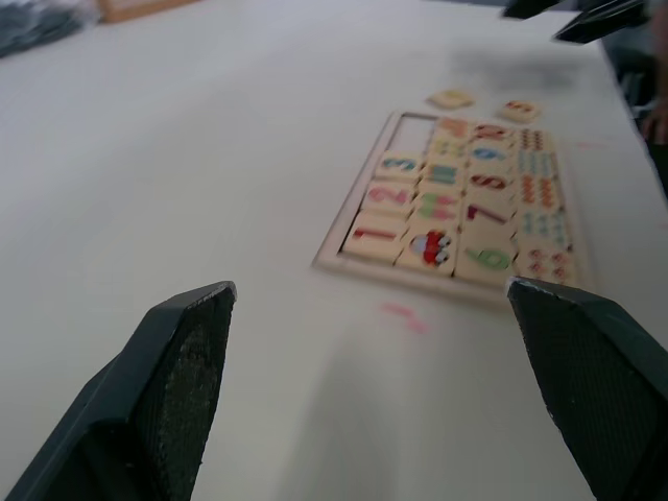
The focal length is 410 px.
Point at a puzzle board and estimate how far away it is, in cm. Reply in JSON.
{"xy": [460, 206], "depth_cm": 23.5}
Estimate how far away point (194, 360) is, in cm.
7.4
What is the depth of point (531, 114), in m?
0.34
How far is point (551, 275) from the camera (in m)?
0.20
